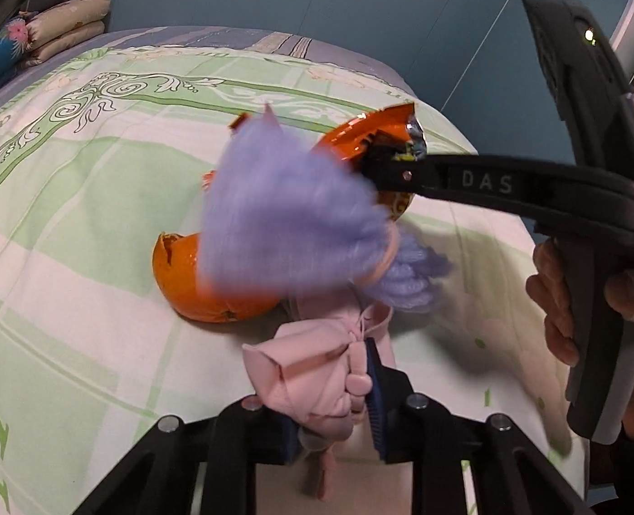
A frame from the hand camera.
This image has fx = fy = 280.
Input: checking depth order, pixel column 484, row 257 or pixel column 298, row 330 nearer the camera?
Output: pixel column 298, row 330
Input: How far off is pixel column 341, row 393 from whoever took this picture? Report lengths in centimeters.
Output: 8.6
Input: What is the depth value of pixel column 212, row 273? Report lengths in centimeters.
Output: 8.8
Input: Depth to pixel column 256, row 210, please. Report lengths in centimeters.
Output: 8.6
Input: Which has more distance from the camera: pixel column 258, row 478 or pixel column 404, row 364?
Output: pixel column 404, row 364
